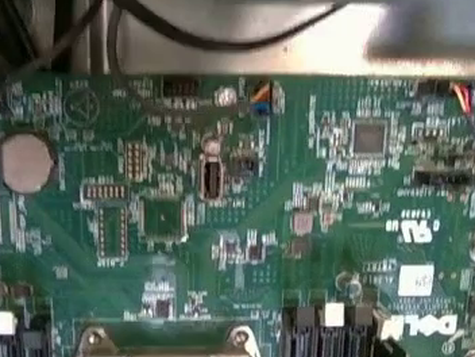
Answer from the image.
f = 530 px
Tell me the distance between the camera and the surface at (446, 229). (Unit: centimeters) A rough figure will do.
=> 21
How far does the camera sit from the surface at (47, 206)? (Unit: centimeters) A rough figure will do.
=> 19
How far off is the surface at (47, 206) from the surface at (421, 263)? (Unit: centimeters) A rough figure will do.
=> 14
